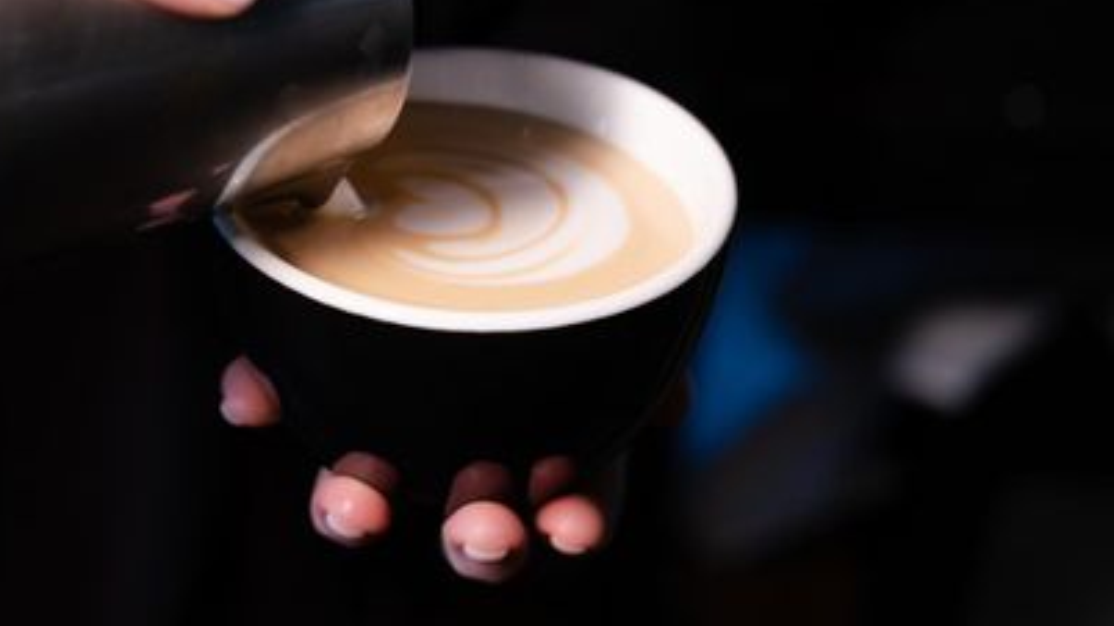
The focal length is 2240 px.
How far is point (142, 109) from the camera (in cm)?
41.2
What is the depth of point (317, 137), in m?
0.447
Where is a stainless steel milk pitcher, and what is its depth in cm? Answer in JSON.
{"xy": [56, 76], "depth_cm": 39.9}
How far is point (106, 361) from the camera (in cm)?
61.8
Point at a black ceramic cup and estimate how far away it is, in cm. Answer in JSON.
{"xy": [494, 355], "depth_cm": 44.7}
